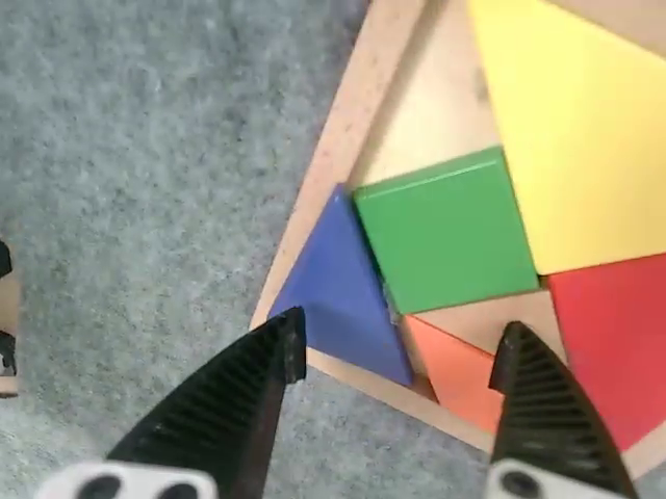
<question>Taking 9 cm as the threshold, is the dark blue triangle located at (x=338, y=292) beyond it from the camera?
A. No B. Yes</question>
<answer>B</answer>
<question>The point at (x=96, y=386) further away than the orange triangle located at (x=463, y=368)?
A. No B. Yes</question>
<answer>B</answer>
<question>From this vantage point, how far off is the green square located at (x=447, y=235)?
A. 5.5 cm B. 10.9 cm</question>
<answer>B</answer>
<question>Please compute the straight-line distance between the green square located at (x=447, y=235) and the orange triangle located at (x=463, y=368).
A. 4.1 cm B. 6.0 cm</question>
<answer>A</answer>
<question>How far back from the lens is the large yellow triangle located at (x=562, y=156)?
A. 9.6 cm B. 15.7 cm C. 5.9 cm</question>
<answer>A</answer>
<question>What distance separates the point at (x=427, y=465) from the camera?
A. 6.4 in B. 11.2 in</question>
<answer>A</answer>
